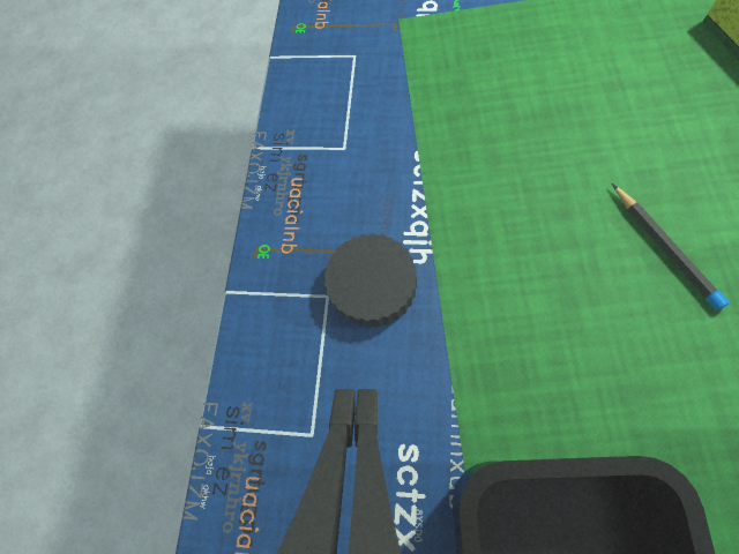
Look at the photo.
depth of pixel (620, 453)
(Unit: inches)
Around 10.7in.
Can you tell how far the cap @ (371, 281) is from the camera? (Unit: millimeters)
Around 303mm.
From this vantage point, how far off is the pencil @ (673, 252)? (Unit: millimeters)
Around 300mm.
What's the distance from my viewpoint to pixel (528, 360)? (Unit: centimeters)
Around 29.3cm.
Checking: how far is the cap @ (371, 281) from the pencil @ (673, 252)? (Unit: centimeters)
Around 18.4cm.
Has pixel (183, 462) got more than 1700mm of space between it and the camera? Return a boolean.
False
